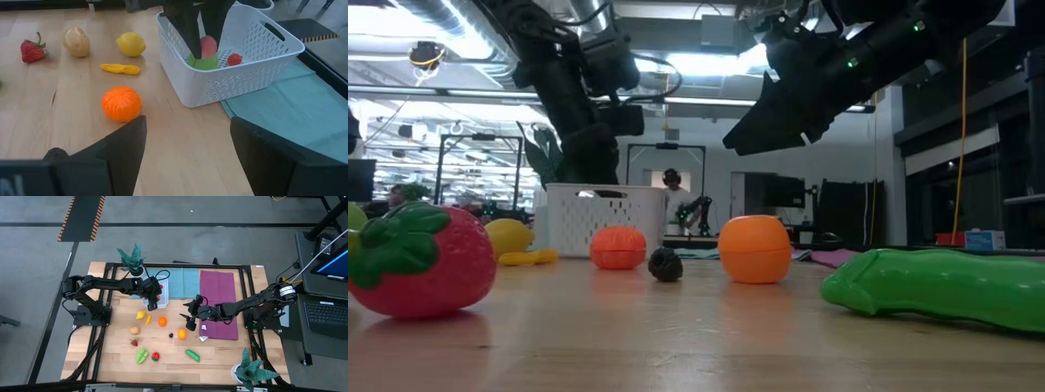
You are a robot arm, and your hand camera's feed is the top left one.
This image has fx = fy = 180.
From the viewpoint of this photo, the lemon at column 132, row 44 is 31.3cm away.
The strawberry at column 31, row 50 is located 31.9cm from the end effector's fingertips.
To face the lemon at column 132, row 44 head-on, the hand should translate 8.5cm left and 3.1cm up.
